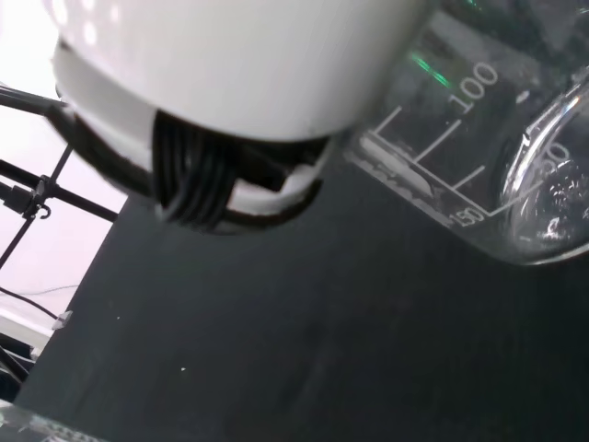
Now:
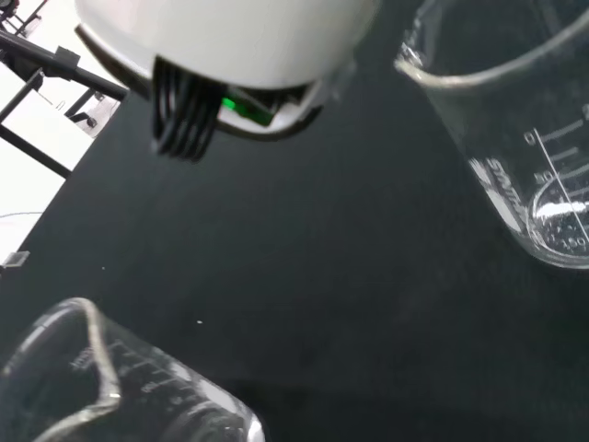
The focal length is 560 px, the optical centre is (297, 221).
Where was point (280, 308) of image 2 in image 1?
[259, 338]
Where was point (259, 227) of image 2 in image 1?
[249, 240]
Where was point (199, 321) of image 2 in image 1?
[184, 367]
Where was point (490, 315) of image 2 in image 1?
[509, 308]
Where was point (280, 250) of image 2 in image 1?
[265, 264]
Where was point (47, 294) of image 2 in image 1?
[76, 353]
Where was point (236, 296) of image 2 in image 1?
[220, 330]
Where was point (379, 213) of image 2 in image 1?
[368, 191]
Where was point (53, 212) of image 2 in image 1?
[95, 265]
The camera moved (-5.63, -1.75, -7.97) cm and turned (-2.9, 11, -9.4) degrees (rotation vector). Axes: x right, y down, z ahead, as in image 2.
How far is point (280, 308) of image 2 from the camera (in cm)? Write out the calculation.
Same point in image 1: (259, 338)
Lens distortion: small
With the camera's turn undone = (259, 338) rotated by (2.9, -11, 9.4) degrees = (132, 295)
Parallax in x = 132 - 280 = -148 px
Pixels from centre = 132 - 297 = -165 px
Depth = (focal length * move right - pixels from centre * move ahead) / parallax = (560 * (-5.63) - (-165) * (-7.97)) / (-148) = (-3152.8 - 1315.05) / (-148) = -4467.85 / (-148) = 30.2 cm
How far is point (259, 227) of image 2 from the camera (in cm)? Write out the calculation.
Same point in image 1: (249, 240)
Lens distortion: small
With the camera's turn undone = (249, 240) rotated by (2.9, -11, 9.4) degrees = (138, 194)
Parallax in x = 138 - 259 = -121 px
Pixels from centre = 138 - 297 = -159 px
Depth = (focal length * move right - pixels from centre * move ahead) / parallax = (560 * (-5.63) - (-159) * (-7.97)) / (-121) = (-3152.8 - 1267.23) / (-121) = -4420.03 / (-121) = 36.5 cm
